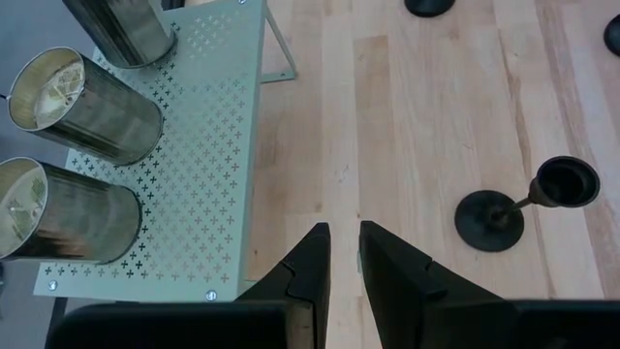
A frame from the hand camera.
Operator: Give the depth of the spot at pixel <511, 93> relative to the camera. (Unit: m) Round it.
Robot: Roughly 0.38 m
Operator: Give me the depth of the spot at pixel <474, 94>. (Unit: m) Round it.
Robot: Roughly 0.39 m
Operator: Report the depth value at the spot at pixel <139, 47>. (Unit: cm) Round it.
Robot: Roughly 31 cm
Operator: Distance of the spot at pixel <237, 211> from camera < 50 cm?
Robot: Yes
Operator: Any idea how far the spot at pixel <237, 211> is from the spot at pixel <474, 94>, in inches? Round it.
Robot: Roughly 13 in
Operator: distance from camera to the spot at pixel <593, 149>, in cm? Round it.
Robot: Roughly 34 cm
